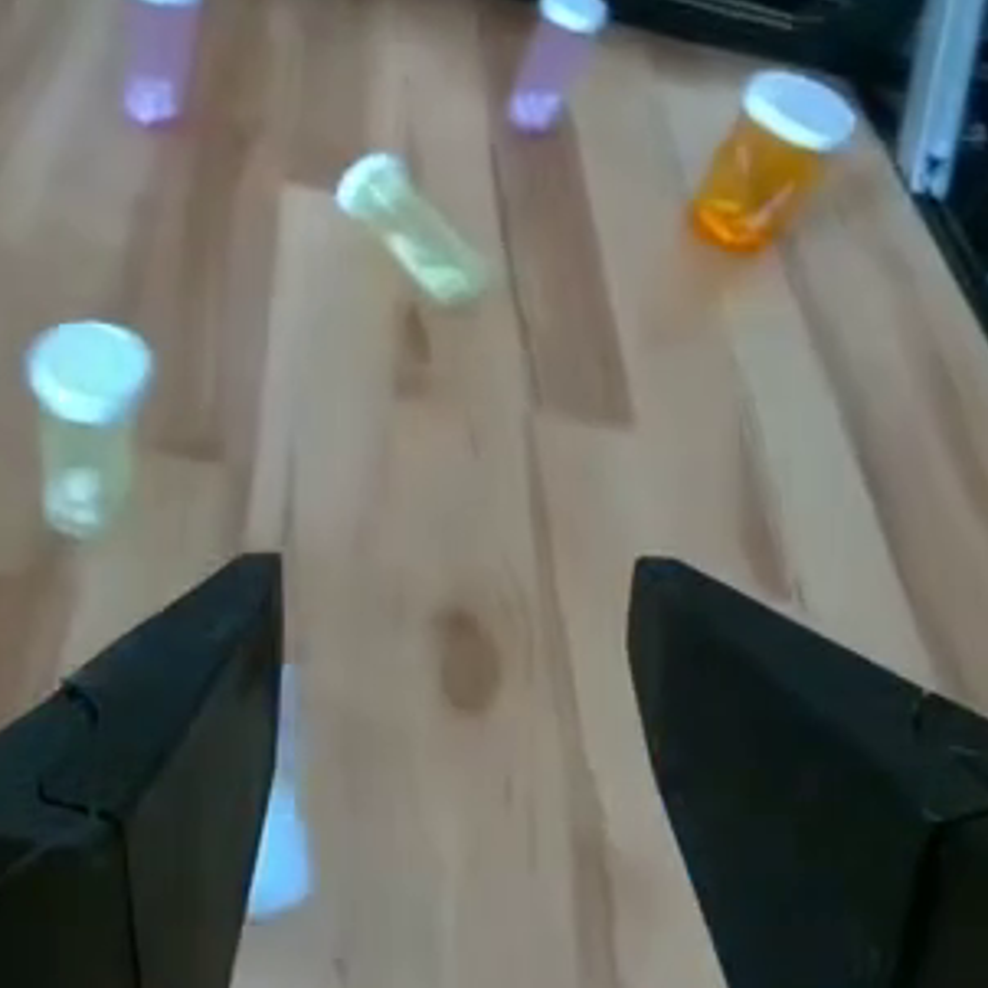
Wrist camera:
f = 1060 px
Operator: If they were matching objects, which would take up more pixels in this wrist-camera shot, the orange bottle located at (x=790, y=132) or the white cap located at (x=86, y=361)? Return JSON.
Robot: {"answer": "the white cap"}
Operator: Which half of the photo should I crop off to remove the white cap located at (x=86, y=361), right or left? Return JSON.
Robot: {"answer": "left"}
Operator: Seen from the reverse side of a transparent slide of this photo, which side of the orange bottle located at (x=790, y=132) is the white cap located at (x=86, y=361) on: left or right? Return JSON.
Robot: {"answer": "right"}
Operator: Suppose the image is a map with north at the bottom. Is the orange bottle located at (x=790, y=132) north of the white cap located at (x=86, y=361)? Return JSON.
Robot: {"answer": "no"}
